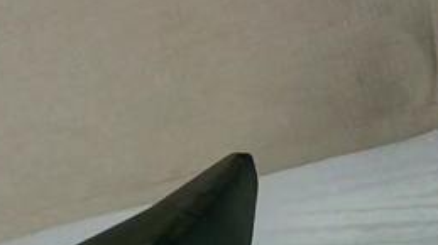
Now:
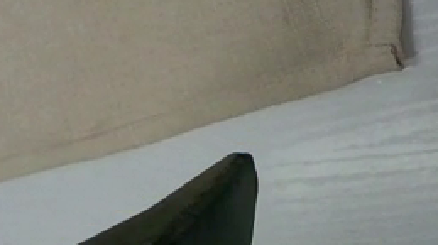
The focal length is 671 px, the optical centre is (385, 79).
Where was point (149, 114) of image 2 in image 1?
hidden
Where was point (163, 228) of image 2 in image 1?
on the gripper
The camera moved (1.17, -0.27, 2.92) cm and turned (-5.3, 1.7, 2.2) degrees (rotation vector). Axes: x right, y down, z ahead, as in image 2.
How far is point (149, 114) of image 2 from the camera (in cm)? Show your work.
Match in image 1: hidden, so can't triangulate
Estimated depth: about 24.8 cm
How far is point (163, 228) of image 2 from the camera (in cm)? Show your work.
Match in image 1: it moves with the camera, so can't triangulate
Estimated depth: about 9.7 cm
